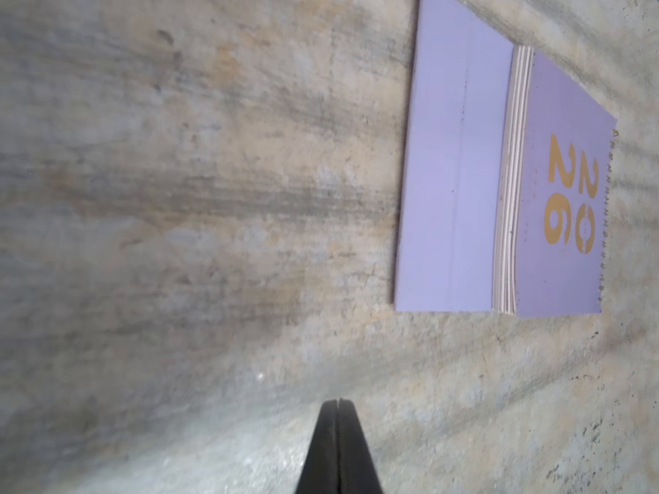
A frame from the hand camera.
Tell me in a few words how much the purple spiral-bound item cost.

Can't tell from the photo

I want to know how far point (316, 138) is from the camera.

Relative to the camera, point (316, 138) sits at a depth of 126 mm.

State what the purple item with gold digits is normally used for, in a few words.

Keeping track of dates

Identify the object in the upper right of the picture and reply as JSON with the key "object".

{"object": "desk calendar"}

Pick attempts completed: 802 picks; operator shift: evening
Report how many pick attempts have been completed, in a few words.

802 picks

